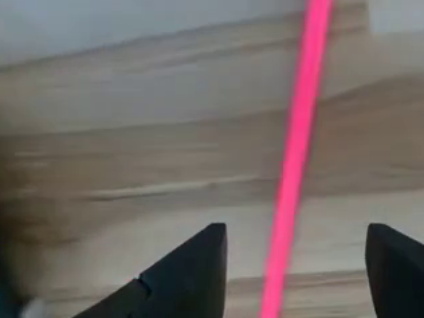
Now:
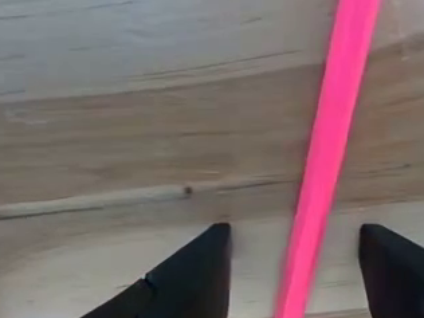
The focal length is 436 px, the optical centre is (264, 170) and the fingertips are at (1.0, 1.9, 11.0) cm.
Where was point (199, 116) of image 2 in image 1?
[219, 138]
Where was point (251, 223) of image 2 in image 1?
[250, 208]
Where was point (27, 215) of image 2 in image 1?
[116, 197]
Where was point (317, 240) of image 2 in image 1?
[292, 221]
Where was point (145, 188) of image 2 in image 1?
[186, 182]
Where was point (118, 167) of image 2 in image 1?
[170, 168]
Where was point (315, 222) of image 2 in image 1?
[290, 208]
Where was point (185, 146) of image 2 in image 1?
[209, 156]
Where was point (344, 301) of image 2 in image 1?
[316, 266]
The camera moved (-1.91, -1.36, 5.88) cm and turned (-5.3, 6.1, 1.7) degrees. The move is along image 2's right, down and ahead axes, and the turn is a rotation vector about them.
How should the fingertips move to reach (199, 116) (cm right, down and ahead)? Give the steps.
Match in image 1: (219, 138)
Lens distortion: small
Without the rotation = (219, 138) rotated by (5.3, -6.1, -1.7) degrees = (169, 98)
Shift in x = 169 - 199 = -30 px
Pixels from centre = 169 - 264 = -95 px
Depth = (focal length * move right - pixels from centre * move ahead) / shift = (436 * (-1.91) - (-95) * 5.88) / (-30) = (-832.76 - (-558.6)) / (-30) = -274.16 / (-30) = 9.1 cm
Right of the camera = (x - centre x) * depth / focal length = (199 - 264) * 9.1 / 436 = -1.4 cm
Down from the camera = (y - centre y) * depth / focal length = (116 - 170) * 9.1 / 436 = -1.1 cm
From the fingertips = (right, down, depth) - fingertips = (-1.4, -1.1, 9.1) - (1.0, 1.9, 11.0) = (-2.4, -3.0, -1.9) cm
Would closing now pinch that exact spot? no
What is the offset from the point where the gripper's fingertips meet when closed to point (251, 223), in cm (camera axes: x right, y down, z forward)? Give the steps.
Match in image 1: (250, 208)
Lens distortion: small
Without the rotation = (250, 208) rotated by (5.3, -6.1, -1.7) degrees = (204, 169)
Shift in y = 169 - 223 = -54 px
Pixels from centre = 169 - 170 = -1 px
Depth = (focal length * move down - pixels from centre * move ahead) / shift = (436 * (-1.36) - (-1) * 5.88) / (-54) = (-592.96 - (-5.88)) / (-54) = -587.08 / (-54) = 10.9 cm
Right of the camera = (x - centre x) * depth / focal length = (251 - 264) * 10.9 / 436 = -0.3 cm
Down from the camera = (y - centre y) * depth / focal length = (223 - 170) * 10.9 / 436 = 1.3 cm
From the fingertips = (right, down, depth) - fingertips = (-0.3, 1.3, 10.9) - (1.0, 1.9, 11.0) = (-1.3, -0.6, -0.1) cm
Would closing now pinch that exact spot? yes
